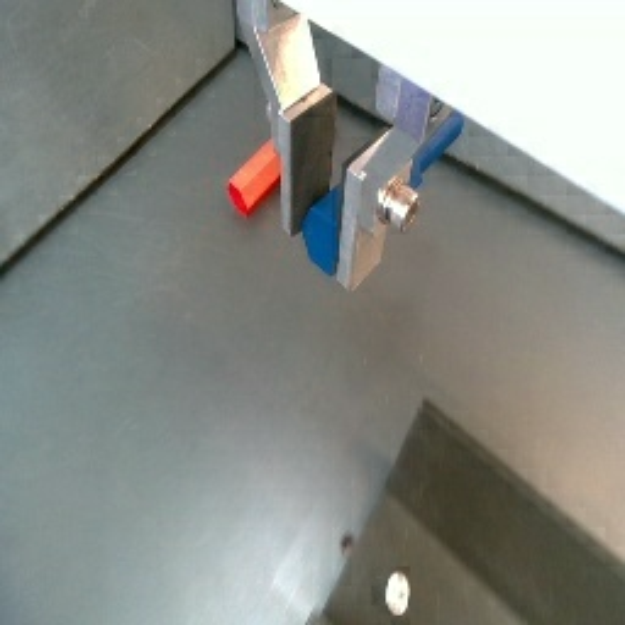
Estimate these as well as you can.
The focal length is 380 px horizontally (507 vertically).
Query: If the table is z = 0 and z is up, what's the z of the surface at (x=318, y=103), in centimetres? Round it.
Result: It's 12 centimetres up.
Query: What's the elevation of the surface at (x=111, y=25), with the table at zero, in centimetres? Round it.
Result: It's 5 centimetres up.
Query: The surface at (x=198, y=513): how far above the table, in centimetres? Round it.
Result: It's 0 centimetres up.
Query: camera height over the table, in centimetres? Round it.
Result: The camera is at 20 centimetres.
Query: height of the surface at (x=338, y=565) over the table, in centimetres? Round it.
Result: It's 0 centimetres up.
